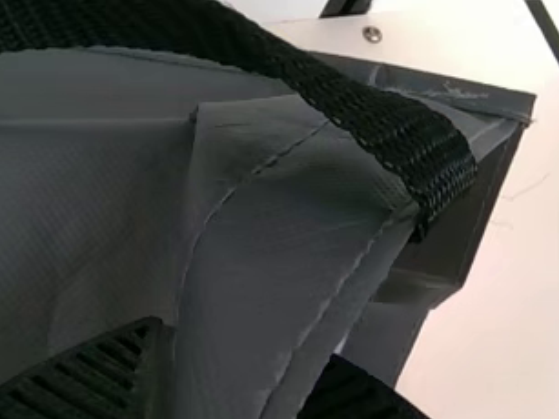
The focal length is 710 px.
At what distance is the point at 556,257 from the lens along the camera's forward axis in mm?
498

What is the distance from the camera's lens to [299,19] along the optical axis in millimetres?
513

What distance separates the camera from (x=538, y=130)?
54.5 cm

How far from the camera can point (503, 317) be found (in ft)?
1.51

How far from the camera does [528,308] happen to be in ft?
1.54

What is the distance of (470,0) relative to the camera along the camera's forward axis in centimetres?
57.9

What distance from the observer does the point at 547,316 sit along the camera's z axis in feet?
1.55
